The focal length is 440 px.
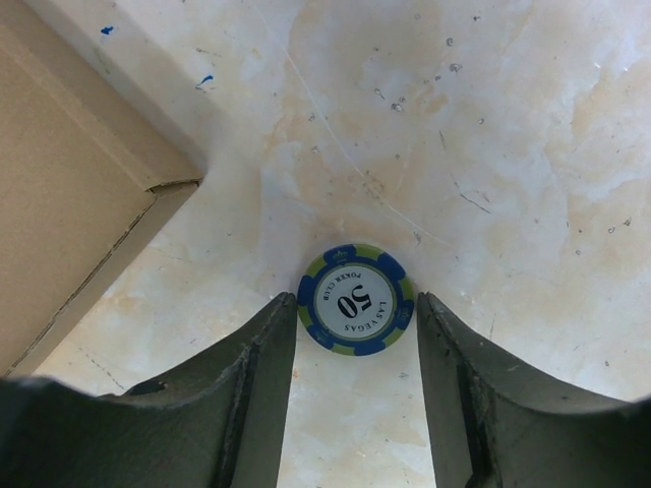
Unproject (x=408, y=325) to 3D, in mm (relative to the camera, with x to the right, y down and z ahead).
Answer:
(29, 29, 153)

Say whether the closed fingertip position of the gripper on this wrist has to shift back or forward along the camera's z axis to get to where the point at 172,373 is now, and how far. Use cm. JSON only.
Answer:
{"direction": "back", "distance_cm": 6.6}

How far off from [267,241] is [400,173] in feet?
0.165

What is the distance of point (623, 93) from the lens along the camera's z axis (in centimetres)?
12.9

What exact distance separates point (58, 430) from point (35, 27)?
136 millimetres

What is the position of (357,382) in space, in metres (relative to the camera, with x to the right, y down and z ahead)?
(0.012, 0.051, 0.159)

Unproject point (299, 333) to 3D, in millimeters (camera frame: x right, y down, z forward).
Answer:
(-9, 32, 158)

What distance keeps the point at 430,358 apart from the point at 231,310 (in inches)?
2.94

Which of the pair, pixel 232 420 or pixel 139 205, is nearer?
pixel 232 420

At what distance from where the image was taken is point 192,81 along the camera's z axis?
0.468 ft

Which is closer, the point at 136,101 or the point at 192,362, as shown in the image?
the point at 192,362

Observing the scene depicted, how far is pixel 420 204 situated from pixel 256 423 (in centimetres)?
8.6

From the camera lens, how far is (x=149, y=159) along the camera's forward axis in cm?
12.5

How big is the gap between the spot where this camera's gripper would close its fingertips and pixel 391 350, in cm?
2.3

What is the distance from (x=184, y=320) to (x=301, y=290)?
0.045 m

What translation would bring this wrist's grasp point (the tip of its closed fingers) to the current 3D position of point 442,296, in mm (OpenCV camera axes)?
(30, -1, 0)

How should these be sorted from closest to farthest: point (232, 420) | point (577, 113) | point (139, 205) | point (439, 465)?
point (232, 420), point (439, 465), point (577, 113), point (139, 205)

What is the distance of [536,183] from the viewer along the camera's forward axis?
0.137m

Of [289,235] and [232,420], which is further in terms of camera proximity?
[289,235]

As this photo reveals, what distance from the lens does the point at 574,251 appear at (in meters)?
0.141

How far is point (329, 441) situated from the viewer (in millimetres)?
166

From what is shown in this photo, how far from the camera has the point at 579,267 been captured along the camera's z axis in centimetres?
14.2

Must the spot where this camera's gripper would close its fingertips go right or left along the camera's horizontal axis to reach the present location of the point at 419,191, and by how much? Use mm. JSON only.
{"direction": "right", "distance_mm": 20}

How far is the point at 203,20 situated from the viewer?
138mm

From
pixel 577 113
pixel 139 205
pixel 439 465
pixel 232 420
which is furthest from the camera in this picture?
pixel 139 205

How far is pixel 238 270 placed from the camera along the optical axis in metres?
0.155

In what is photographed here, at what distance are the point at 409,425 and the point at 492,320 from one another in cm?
5.0
